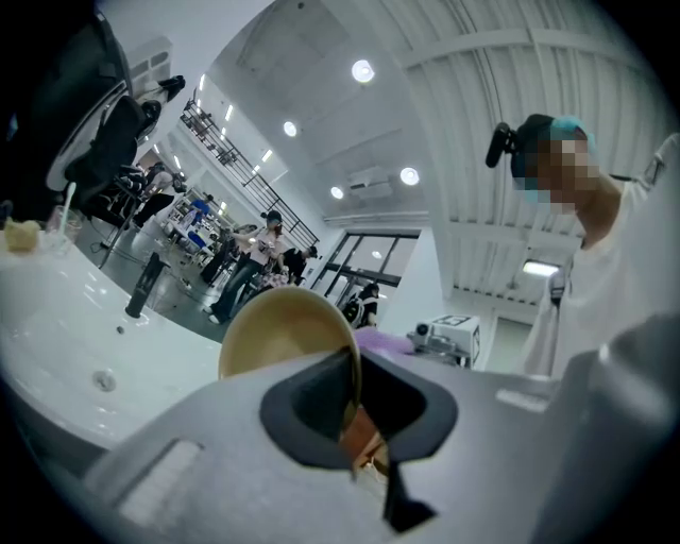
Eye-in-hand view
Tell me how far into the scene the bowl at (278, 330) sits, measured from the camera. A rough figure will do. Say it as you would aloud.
thirteen centimetres

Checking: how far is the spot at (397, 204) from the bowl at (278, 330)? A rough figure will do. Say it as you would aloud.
six hundred three centimetres

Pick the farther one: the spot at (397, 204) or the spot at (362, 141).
the spot at (397, 204)

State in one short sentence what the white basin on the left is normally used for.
It is normally used for washing things, such as hands.

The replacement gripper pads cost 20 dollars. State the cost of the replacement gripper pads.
20 dollars

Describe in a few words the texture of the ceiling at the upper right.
Ridged, with parallel corrugations

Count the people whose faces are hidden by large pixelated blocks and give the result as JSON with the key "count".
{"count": 1}

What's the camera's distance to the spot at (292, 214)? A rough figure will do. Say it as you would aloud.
six hundred twenty-six centimetres

